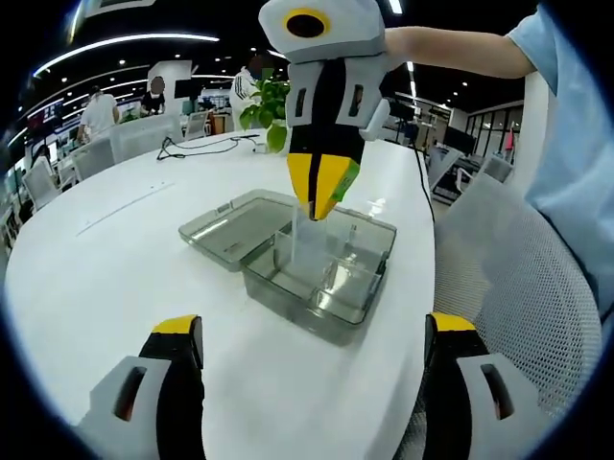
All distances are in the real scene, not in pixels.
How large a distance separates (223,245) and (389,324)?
19.8 centimetres

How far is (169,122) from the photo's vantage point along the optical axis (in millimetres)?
814

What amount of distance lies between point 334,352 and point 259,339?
0.066 meters

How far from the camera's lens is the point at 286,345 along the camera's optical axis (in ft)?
0.502

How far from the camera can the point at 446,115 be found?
4.258m

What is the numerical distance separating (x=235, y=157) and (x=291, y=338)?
0.615m

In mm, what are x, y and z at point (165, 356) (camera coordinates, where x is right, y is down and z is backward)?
(-58, 50, -51)

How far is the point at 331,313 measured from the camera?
136 mm

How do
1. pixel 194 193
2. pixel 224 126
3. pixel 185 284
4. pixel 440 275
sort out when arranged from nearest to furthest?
pixel 185 284 → pixel 440 275 → pixel 194 193 → pixel 224 126

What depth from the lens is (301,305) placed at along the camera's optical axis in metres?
0.145

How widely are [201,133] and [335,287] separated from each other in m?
3.089

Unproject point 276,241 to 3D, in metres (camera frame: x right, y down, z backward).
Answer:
(-0.037, 0.014, -0.209)

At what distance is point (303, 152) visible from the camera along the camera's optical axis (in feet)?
0.447

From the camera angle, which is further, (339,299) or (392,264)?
(392,264)

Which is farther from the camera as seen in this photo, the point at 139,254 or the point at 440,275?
the point at 440,275

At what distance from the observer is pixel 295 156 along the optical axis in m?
0.139

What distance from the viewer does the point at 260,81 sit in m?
0.587
